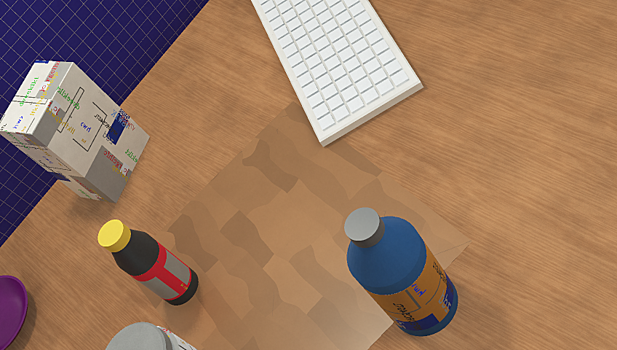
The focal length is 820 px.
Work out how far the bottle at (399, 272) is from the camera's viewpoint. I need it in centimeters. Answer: 67.1 centimetres
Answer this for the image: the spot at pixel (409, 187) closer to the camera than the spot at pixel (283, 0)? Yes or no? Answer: yes
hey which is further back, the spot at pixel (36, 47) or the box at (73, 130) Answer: the spot at pixel (36, 47)
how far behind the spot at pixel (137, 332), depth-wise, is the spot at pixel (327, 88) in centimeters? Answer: 21.3 centimetres
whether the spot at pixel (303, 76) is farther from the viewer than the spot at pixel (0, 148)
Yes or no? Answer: no
